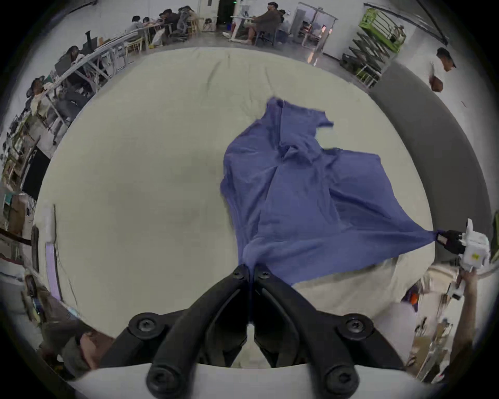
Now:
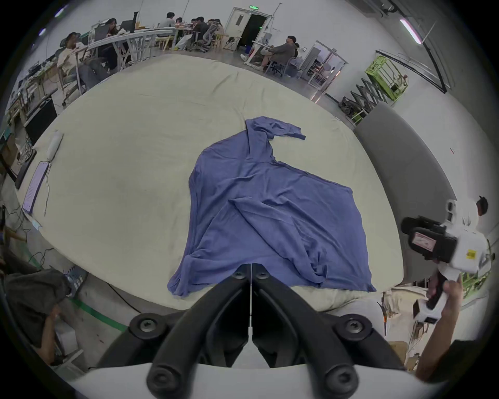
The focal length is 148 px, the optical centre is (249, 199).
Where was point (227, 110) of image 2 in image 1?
[232, 111]
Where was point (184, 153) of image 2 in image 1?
[198, 201]
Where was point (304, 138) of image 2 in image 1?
[332, 124]
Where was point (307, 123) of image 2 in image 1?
[327, 101]
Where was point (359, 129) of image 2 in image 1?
[375, 92]
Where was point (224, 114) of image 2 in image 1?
[231, 118]
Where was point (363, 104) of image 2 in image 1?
[365, 59]
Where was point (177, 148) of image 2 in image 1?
[186, 195]
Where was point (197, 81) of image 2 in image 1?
[183, 80]
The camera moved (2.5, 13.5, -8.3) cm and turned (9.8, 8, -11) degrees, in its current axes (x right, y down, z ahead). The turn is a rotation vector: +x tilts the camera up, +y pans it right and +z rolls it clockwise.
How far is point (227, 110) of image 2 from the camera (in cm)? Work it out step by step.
Match in image 1: (232, 111)
Lens distortion: too large to triangulate
Depth by eye: about 47.3 cm
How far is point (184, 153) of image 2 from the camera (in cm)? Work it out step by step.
Match in image 1: (198, 201)
Lens distortion: too large to triangulate
Depth by eye: about 32.5 cm
